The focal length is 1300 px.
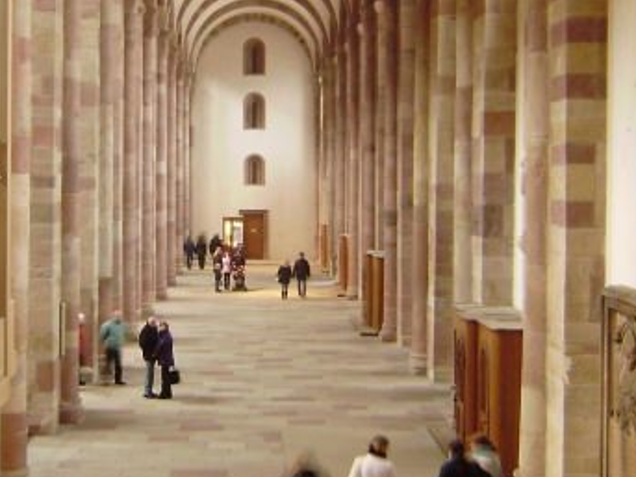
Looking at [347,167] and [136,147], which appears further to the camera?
[347,167]

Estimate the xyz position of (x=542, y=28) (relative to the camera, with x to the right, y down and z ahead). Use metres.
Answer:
(2.23, -2.09, 13.04)

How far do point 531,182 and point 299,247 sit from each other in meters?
41.6

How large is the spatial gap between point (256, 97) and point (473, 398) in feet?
134

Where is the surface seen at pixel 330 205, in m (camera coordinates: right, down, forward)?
(0.44, -1.18, 45.49)

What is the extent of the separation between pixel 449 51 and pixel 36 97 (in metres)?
6.83

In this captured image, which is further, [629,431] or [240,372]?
[240,372]

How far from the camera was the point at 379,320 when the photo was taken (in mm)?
27620

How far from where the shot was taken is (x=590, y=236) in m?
11.8

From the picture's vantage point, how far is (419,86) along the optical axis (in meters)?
22.4

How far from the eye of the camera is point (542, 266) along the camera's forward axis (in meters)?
12.7

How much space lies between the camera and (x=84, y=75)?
63.3 ft

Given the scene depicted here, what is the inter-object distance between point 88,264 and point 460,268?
549 centimetres

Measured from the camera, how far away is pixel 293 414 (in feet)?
58.5

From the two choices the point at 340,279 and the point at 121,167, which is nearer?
the point at 121,167

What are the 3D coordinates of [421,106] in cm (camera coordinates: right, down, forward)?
(177, -226, 2231)

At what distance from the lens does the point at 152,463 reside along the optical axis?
47.7 ft

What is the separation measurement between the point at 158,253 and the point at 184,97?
12.7m

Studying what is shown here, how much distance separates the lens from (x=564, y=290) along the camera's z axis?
11904mm

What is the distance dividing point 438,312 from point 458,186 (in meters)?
2.65

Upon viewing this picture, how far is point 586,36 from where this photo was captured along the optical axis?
38.5 feet

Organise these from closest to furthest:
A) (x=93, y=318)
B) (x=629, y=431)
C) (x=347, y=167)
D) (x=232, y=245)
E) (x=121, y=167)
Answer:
(x=629, y=431)
(x=93, y=318)
(x=121, y=167)
(x=347, y=167)
(x=232, y=245)

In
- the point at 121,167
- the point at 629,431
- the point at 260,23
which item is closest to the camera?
the point at 629,431
